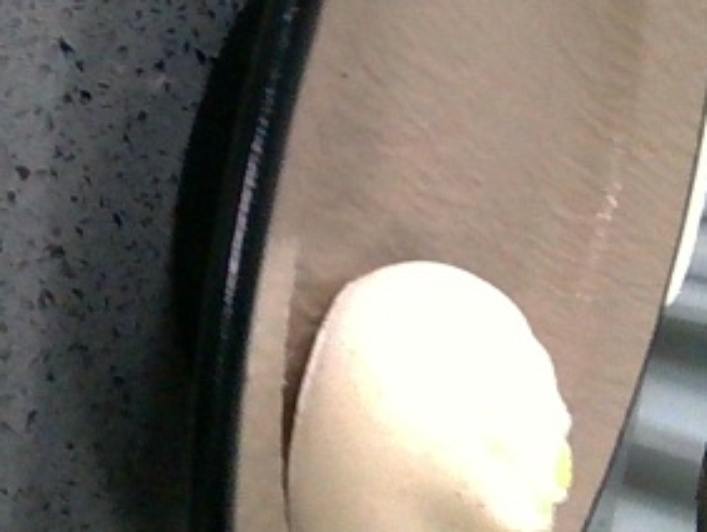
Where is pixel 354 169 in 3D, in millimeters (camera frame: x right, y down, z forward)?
(0, -17, 178)

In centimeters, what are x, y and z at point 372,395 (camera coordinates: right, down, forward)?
(0.2, 1.9, 14.6)

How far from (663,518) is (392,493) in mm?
571

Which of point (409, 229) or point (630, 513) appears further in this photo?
point (630, 513)

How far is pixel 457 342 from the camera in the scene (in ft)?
0.501

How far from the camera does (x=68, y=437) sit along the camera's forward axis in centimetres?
15.1

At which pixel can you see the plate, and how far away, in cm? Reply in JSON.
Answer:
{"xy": [492, 16], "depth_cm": 21.2}

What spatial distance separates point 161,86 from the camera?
15.3 cm

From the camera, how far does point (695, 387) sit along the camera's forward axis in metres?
0.655

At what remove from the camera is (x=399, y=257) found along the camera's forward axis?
0.666ft

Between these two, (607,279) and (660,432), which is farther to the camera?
(660,432)

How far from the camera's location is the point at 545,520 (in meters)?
0.155

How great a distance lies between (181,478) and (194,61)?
0.076m

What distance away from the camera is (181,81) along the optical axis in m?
0.157

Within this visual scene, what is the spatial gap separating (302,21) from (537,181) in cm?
16.7

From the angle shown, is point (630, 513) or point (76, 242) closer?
point (76, 242)

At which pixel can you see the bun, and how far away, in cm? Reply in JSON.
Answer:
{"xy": [432, 440], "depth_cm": 14.4}

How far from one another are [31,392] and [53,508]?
2.2 centimetres

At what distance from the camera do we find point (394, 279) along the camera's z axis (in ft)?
0.514
